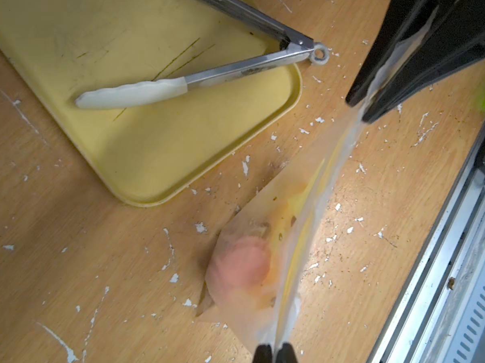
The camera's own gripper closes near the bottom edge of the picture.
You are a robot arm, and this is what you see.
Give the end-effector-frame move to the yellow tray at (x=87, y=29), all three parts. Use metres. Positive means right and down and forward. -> -0.167, -0.110, +0.229
